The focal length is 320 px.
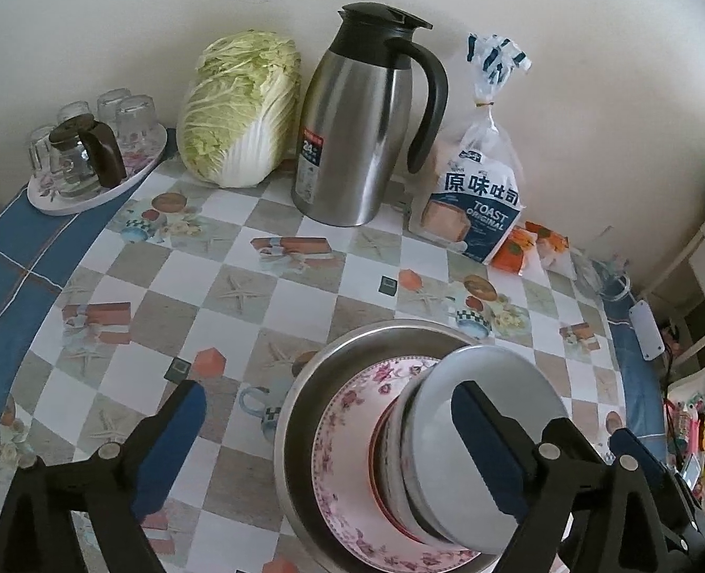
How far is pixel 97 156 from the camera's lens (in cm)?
31.4

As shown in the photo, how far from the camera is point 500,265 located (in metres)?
0.44

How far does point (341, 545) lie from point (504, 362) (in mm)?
156

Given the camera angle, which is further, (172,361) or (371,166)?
(371,166)

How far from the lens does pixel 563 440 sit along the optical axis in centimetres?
11.2

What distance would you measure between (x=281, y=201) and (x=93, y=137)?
28.9 centimetres

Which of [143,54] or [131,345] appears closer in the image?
[131,345]

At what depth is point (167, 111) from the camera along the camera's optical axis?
0.45 meters

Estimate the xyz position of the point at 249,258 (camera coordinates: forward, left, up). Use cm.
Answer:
(35.4, 11.7, 3.2)

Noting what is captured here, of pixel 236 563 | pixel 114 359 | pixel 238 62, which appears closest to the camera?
pixel 236 563

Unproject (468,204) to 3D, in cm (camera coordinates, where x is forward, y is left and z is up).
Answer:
(37.3, -14.4, 10.1)

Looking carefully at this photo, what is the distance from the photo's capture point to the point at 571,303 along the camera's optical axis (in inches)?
17.76

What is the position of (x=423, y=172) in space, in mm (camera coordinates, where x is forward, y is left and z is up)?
(394, -93, 148)

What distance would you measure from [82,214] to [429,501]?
50.7cm

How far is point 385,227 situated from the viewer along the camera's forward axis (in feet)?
1.44

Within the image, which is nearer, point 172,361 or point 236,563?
point 236,563

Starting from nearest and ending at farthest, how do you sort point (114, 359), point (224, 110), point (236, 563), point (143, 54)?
point (236, 563) < point (114, 359) < point (224, 110) < point (143, 54)

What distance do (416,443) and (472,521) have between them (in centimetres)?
4.9

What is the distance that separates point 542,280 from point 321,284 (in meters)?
0.36

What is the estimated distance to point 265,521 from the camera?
20.4 cm

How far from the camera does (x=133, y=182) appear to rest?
376mm

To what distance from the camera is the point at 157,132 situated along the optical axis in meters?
0.44

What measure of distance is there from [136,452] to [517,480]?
101mm
